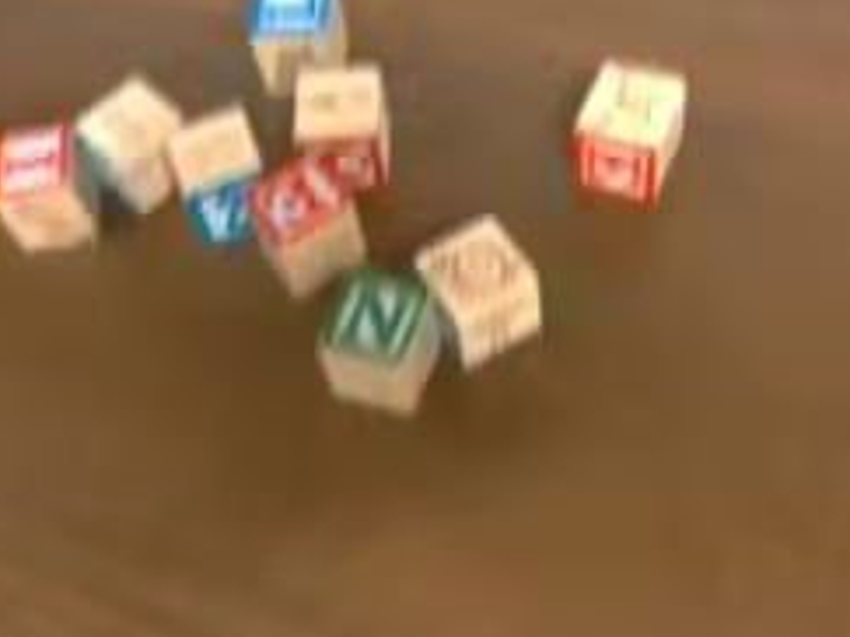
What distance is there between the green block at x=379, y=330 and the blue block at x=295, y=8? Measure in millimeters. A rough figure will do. 152 millimetres.
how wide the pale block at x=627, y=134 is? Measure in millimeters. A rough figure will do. 35 millimetres.
